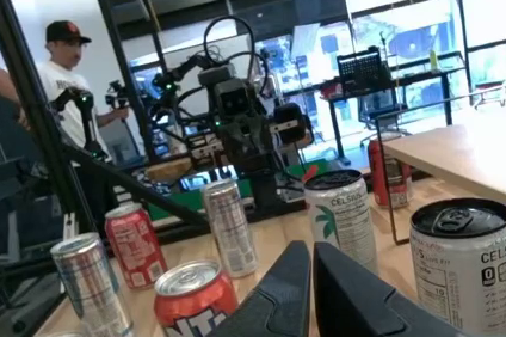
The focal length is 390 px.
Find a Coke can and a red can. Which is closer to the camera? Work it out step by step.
Coke can: at (400, 175), depth ≈ 62.6 cm
Red can: at (196, 300), depth ≈ 30.6 cm
Comparison: 30.6 < 62.6
Answer: red can
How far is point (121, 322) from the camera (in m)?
0.45
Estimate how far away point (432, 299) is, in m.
0.22
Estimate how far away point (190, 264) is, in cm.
34.1
